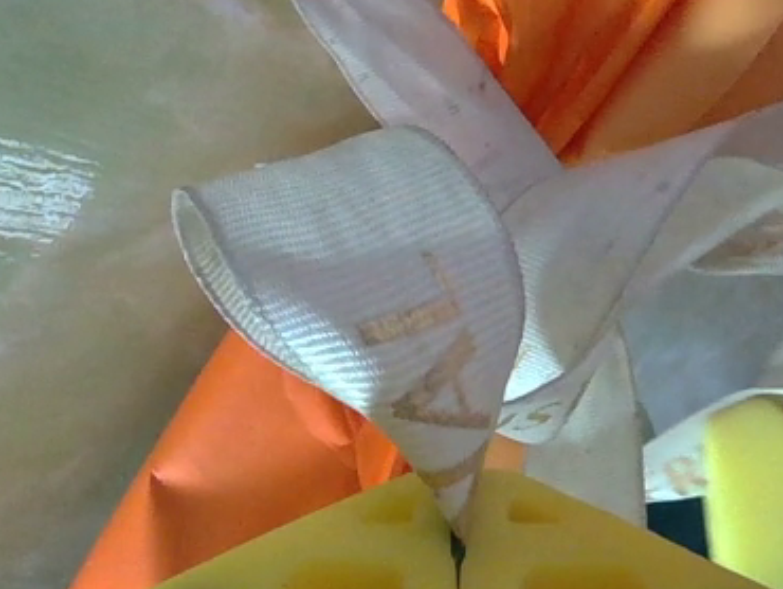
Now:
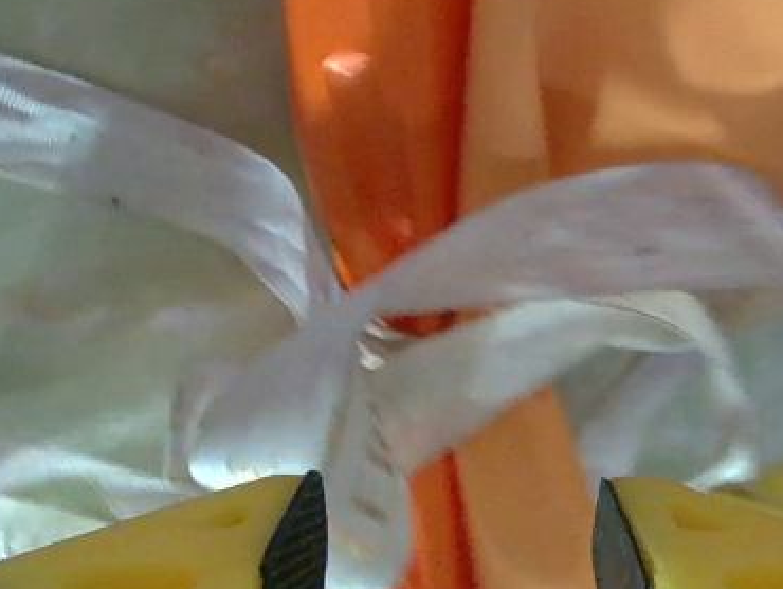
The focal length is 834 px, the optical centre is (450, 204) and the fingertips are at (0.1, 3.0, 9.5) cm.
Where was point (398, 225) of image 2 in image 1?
[576, 67]
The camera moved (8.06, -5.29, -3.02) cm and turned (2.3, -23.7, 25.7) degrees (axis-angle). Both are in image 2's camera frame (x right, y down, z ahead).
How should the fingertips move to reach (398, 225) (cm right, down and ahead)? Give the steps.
Match in image 1: (576, 67)
Lens distortion: small
Without the rotation = (576, 67) rotated by (-2.3, 23.7, -25.7) degrees = (879, -47)
Disparity in x = 879 - 398 = 481 px
Pixels from centre = 879 - 450 = 429 px
Depth = (focal length * move right - pixels from centre * move ahead) / disparity = (834 * 8.06 - 429 * (-3.02)) / 481 = (6722.04 - (-1295.58)) / 481 = 8017.62 / 481 = 16.7 cm
Right of the camera = (x - centre x) * depth / focal length = (398 - 450) * 16.7 / 834 = -1.0 cm
Down from the camera = (y - centre y) * depth / focal length = (225 - 204) * 16.7 / 834 = 0.4 cm
Offset = (right, down, depth) - fingertips = (-1.0, 0.4, 16.7) - (0.1, 3.0, 9.5) = (-1.1, -2.6, 7.2) cm
Would closing now pinch that exact spot? no
